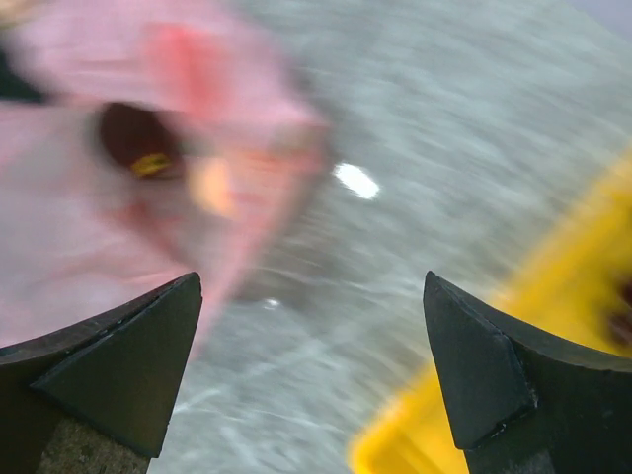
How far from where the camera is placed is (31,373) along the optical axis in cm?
6.4

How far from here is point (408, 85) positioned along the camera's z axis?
36.9 centimetres

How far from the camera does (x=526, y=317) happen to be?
0.343m

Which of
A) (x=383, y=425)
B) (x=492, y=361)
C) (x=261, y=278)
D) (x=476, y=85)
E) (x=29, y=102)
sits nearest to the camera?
(x=492, y=361)

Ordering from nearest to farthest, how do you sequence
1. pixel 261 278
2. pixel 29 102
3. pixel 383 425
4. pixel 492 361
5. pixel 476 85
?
pixel 492 361, pixel 29 102, pixel 383 425, pixel 476 85, pixel 261 278

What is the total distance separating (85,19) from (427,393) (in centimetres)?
34.6

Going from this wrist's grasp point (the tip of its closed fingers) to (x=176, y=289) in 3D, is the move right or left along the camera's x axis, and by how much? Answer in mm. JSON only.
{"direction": "left", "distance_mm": 43}

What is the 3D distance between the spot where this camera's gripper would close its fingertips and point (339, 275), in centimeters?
23.6

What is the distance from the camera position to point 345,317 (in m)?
0.382

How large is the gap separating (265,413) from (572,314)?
30.7cm

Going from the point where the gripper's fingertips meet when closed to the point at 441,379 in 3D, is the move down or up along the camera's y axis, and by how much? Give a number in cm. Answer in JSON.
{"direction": "down", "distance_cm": 2.8}

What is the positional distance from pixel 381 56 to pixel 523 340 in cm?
35.1

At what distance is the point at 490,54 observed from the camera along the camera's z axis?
1.157 ft

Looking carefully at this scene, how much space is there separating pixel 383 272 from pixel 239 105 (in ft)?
0.657

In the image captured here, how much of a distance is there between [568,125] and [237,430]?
0.435 m

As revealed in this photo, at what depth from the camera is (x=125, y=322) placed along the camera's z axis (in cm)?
9.6

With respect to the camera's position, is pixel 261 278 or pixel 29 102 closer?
pixel 29 102

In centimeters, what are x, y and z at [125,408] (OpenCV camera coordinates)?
(-4.9, 4.3, 9.5)

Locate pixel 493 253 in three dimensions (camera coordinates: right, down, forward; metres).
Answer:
(0.154, 0.017, 0.352)

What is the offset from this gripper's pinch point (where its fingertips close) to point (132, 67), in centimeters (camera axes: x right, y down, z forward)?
(-11.4, -12.3, 9.1)

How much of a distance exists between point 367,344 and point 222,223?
193 millimetres

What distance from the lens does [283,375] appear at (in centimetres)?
39.6

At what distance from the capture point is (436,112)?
363 mm

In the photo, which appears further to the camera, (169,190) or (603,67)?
(169,190)

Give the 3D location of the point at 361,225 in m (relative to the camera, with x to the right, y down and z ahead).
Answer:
(0.037, -0.009, 0.379)

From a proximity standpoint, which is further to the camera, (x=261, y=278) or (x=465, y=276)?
(x=261, y=278)

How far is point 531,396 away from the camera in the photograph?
7.1cm
